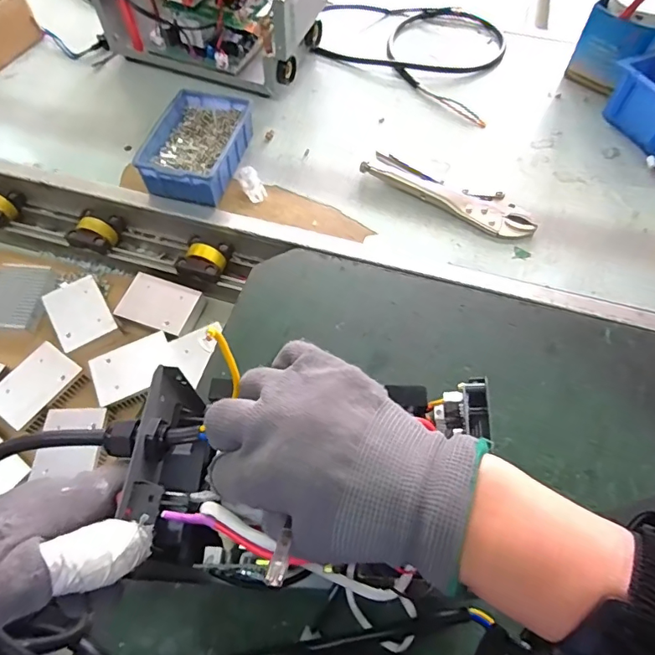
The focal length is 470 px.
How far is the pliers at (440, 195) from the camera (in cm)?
56.8
